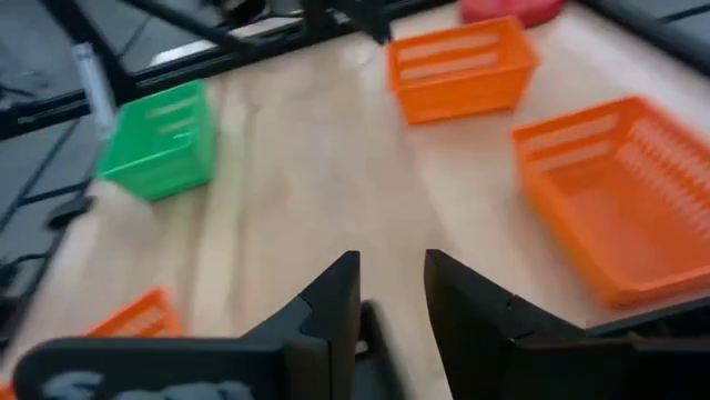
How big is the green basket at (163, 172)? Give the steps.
Real size ≈ 13.4 cm
Edges: (99, 165), (214, 127)
Size in the image = √((214 - 99)² + (165 - 127)²) = 121 px
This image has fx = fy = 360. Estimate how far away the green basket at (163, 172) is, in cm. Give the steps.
Distance from the camera = focal length × real size / size in the image = 360 × 13.4 / 121 = 39.9 cm
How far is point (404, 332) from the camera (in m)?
0.259
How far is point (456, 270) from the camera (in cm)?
8.9
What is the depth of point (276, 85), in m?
0.546
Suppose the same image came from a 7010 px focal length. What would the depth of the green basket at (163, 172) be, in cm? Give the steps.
Distance from the camera = focal length × real size / size in the image = 7010 × 13.4 / 121 = 776.3 cm
